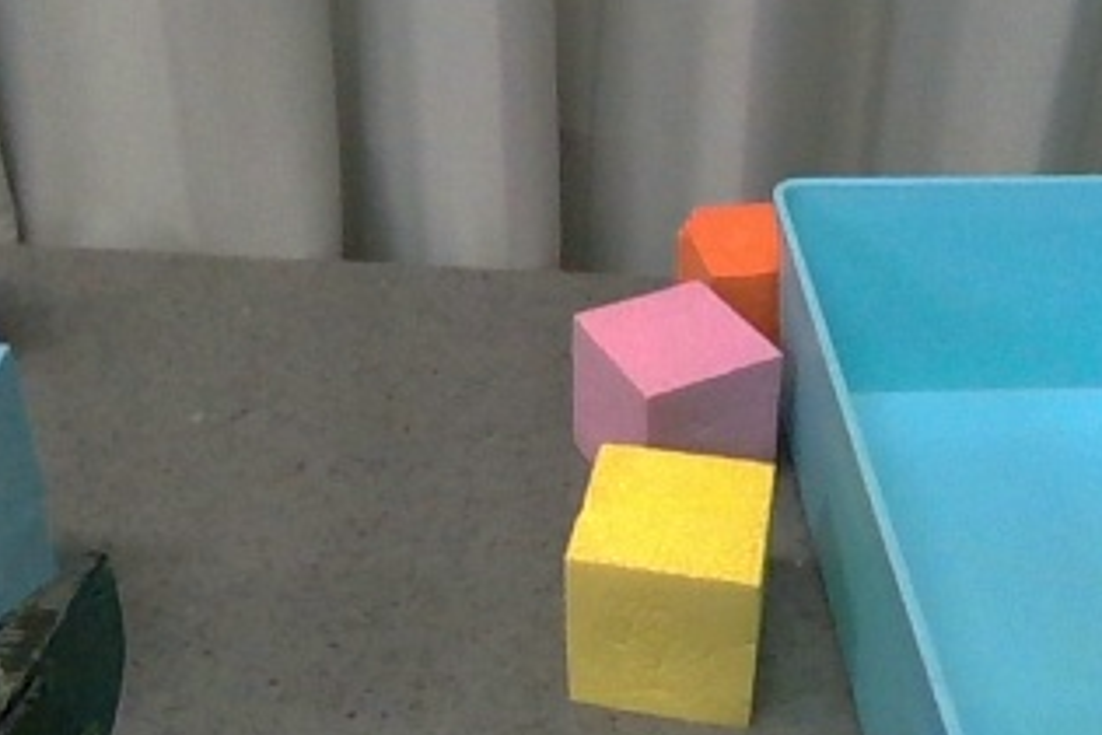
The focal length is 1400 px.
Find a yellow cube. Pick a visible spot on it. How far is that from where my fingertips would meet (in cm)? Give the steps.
Where the fingertips would meet: pixel (660, 592), depth ≈ 10.0 cm
Yellow cube: pixel (669, 533), depth ≈ 42.8 cm
Forward = object depth - fingertip depth = 42.8 - 10.0 = 32.8 cm
Right of the fingertips ≈ 2.8 cm
Down from the fingertips ≈ 5.5 cm
Straight-line distance = sqrt(forward^2 + right^2 + down^2) = sqrt(32.8^2 + 2.8^2 + 5.5^2) = 33.4 cm
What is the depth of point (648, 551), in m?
0.420
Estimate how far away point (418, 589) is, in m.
0.498
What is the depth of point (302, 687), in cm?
45.8
